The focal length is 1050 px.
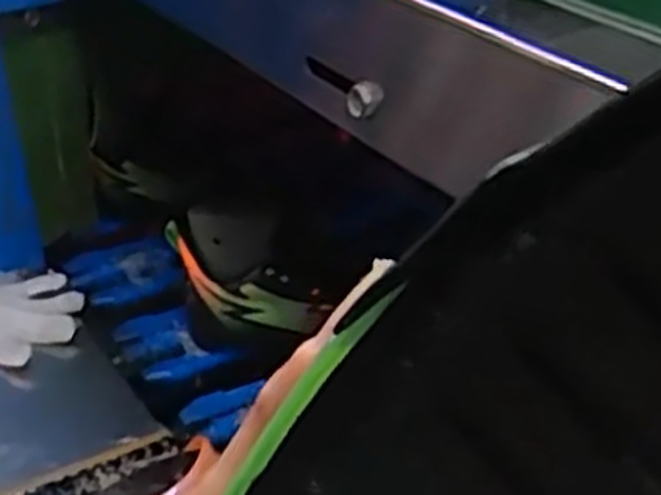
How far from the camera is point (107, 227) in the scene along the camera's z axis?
1.10m

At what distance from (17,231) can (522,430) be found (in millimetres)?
852

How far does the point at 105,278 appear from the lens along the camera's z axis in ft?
3.35

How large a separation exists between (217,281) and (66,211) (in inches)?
9.06

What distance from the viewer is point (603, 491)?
151mm

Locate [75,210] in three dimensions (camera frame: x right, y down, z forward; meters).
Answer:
(-0.250, -0.037, 1.024)

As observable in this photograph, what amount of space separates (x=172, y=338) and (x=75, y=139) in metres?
0.22

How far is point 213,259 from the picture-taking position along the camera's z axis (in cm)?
87.6

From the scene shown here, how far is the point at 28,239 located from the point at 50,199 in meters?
0.07

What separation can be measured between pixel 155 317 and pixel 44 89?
0.23m

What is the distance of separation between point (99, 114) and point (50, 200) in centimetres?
9.5

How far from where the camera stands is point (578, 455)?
154mm

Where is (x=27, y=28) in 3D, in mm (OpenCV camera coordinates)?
(-264, -190, 919)

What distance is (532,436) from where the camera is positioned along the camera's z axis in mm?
160

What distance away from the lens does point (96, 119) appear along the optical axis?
1.01 metres

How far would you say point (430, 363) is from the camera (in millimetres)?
169

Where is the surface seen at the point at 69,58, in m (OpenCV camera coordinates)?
(-0.238, -0.171, 0.960)

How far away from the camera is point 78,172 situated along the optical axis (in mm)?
1016
